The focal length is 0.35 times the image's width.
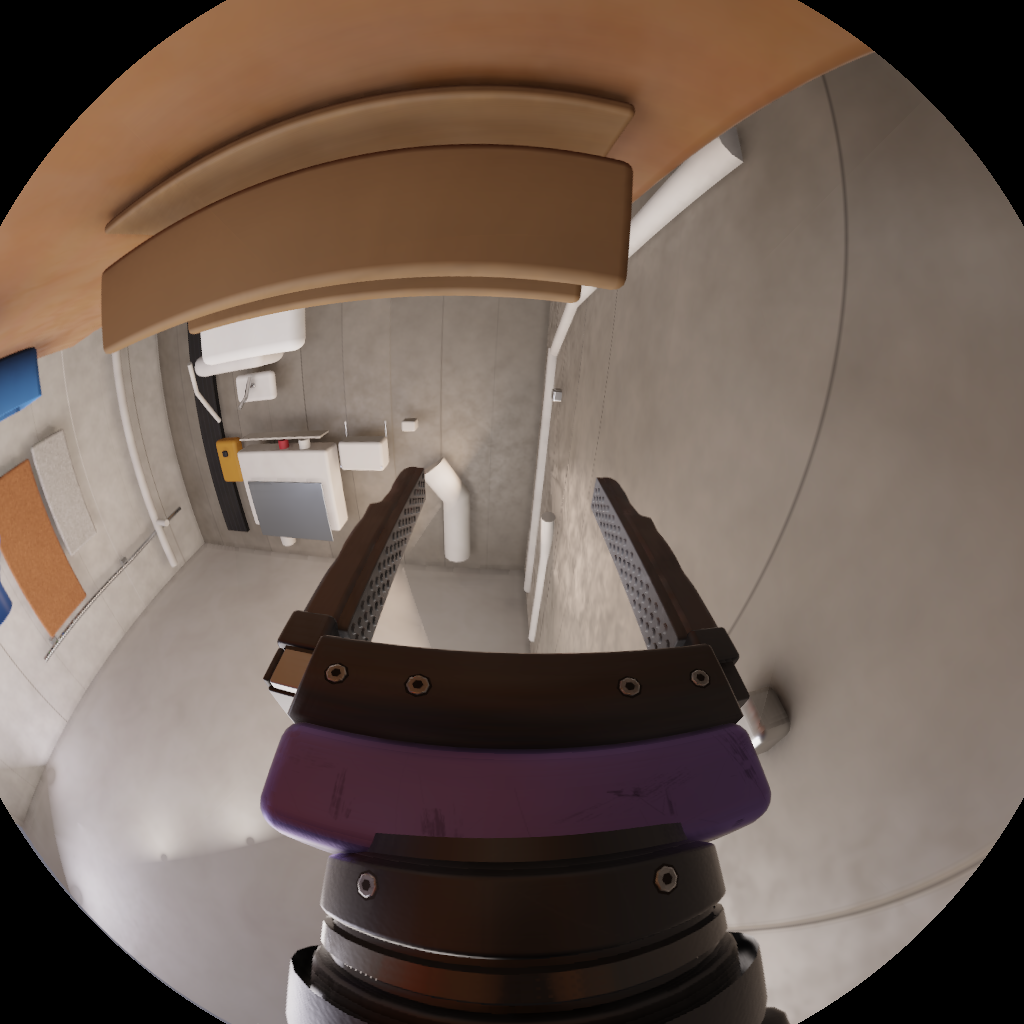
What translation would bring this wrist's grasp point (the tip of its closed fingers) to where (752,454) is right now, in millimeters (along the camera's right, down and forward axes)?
(227, -42, 109)

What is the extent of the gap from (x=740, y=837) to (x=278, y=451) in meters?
2.387

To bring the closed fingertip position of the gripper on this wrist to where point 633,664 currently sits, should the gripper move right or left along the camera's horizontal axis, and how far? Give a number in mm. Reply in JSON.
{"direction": "right", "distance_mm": 24}

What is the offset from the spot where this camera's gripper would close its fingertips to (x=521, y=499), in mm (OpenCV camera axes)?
(62, -69, 2100)

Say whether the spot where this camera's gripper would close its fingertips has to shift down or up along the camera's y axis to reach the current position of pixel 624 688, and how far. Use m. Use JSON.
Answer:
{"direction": "down", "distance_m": 0.043}

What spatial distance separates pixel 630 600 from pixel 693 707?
64 mm

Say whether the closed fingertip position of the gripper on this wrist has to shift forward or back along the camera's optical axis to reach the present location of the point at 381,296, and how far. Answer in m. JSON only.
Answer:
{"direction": "back", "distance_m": 0.060}

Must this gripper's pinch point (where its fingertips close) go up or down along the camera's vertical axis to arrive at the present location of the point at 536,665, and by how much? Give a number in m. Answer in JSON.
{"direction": "down", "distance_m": 0.039}

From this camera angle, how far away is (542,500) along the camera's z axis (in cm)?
176.6

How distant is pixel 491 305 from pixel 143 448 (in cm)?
275.0

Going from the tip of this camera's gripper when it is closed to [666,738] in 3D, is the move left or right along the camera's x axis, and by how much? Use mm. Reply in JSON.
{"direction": "right", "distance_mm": 26}

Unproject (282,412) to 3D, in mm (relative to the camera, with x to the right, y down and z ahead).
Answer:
(-1498, -650, 1909)

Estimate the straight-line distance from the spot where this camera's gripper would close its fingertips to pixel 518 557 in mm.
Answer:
2353

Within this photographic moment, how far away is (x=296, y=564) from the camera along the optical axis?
7.744 feet

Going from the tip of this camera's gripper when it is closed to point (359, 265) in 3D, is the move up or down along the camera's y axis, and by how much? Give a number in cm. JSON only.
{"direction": "up", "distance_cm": 4.3}

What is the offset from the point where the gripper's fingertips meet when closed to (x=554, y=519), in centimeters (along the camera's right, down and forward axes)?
(16.3, 4.0, 117.0)

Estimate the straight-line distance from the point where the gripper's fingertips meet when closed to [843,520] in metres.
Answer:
0.231

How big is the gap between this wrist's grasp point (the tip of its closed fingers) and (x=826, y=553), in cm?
23.2

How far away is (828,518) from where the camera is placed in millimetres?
183

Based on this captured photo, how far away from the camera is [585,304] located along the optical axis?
0.923 meters
